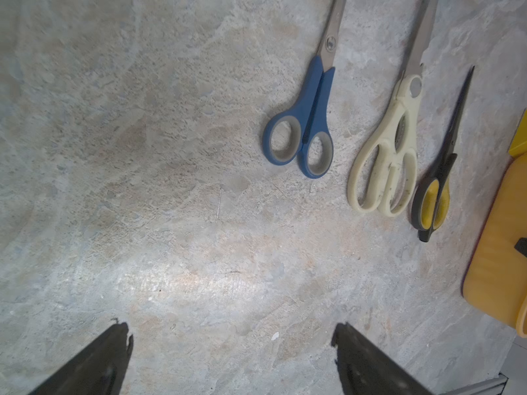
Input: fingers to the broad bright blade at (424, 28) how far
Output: about 27.5 centimeters
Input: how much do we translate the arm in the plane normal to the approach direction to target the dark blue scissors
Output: 5.4 centimeters to the right, then 7.1 centimeters up
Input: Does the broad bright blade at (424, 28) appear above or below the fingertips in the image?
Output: above
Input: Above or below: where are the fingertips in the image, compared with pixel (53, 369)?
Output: above
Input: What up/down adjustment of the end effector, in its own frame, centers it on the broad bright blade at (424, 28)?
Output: 13.1 centimeters up
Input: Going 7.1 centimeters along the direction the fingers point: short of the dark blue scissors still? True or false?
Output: true
